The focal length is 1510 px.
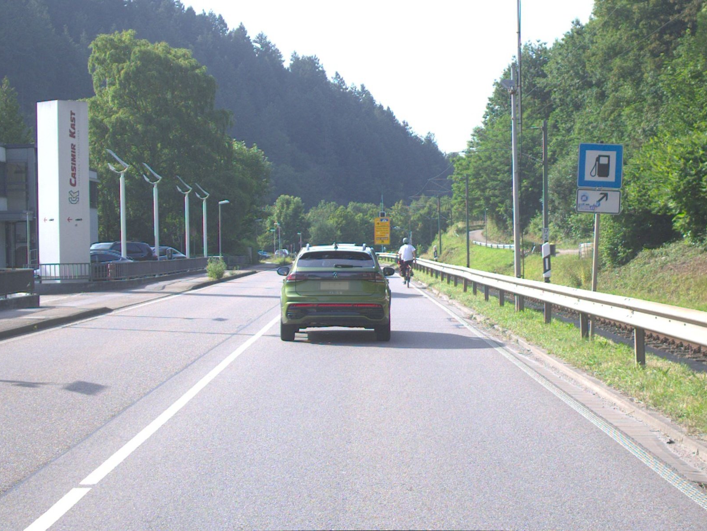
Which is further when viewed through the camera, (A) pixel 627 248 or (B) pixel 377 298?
(A) pixel 627 248

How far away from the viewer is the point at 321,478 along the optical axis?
32.5ft

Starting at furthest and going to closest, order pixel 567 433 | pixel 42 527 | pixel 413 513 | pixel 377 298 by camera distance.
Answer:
pixel 377 298, pixel 567 433, pixel 413 513, pixel 42 527

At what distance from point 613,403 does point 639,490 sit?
5.28 m

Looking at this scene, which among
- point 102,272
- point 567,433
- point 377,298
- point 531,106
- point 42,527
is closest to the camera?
point 42,527

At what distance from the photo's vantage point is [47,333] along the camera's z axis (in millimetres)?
25509

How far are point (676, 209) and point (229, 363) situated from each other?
45.8m

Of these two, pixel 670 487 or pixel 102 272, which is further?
pixel 102 272

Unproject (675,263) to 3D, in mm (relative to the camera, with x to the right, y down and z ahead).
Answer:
(13140, -58, 61507)

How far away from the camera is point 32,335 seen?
2475 cm

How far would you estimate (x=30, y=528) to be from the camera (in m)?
8.13

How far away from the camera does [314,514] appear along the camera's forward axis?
28.2 feet

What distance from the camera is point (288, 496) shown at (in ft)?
29.8

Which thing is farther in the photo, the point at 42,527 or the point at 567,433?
the point at 567,433

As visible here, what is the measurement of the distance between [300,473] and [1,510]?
2228 mm

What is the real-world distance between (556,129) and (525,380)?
190 ft

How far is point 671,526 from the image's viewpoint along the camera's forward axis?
8.29 metres

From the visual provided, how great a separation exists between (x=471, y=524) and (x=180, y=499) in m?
1.85

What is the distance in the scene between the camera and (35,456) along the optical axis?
35.5 ft

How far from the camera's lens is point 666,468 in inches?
410

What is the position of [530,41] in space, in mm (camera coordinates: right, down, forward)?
(3419, -4288, 29122)

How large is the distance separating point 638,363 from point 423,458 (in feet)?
22.9

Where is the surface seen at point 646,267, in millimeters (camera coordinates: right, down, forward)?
(12800, 105, 65974)
